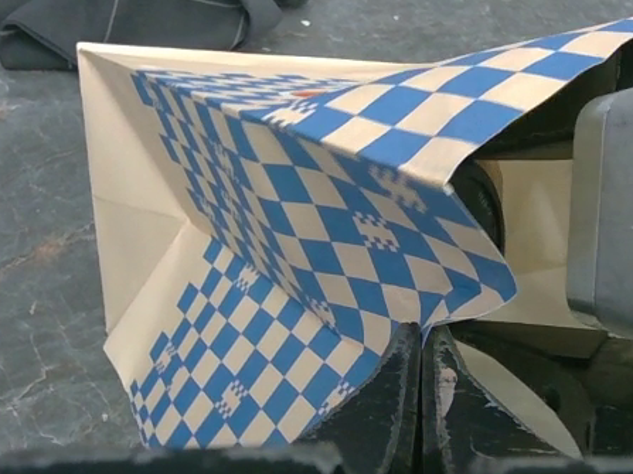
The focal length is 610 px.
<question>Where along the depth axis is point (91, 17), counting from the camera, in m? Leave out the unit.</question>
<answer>0.439</answer>
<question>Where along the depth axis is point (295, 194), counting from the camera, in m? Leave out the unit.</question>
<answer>0.175</answer>
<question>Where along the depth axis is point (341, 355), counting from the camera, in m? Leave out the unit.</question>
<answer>0.187</answer>
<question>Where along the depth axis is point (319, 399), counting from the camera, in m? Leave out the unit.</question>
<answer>0.189</answer>
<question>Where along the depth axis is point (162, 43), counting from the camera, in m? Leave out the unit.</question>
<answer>0.448</answer>
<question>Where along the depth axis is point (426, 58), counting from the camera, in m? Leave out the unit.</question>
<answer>0.573</answer>
